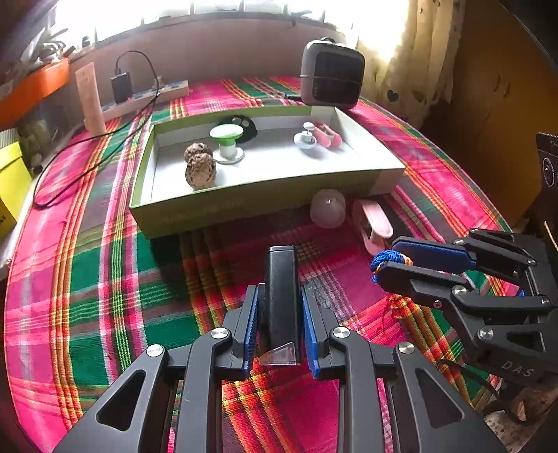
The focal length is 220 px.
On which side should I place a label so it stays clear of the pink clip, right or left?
left
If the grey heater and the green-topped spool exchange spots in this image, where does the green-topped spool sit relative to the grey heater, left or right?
right
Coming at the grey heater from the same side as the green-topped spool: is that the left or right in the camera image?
left
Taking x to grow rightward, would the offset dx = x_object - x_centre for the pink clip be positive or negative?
positive
